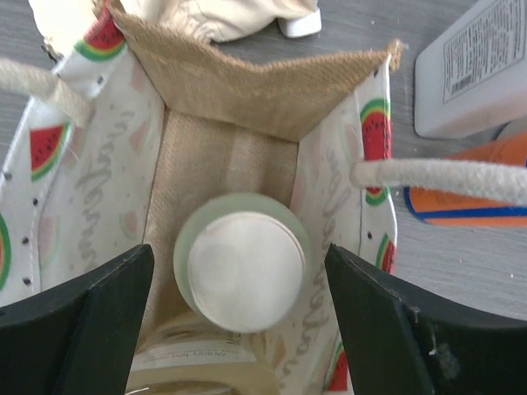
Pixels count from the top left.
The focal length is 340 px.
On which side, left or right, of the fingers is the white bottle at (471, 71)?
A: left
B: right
B
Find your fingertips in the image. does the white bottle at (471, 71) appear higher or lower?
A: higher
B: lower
A
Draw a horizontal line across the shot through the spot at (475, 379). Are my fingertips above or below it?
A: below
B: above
B
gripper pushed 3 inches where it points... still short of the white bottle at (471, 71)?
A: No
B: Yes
B
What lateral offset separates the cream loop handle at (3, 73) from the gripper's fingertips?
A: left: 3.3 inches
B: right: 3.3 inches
A
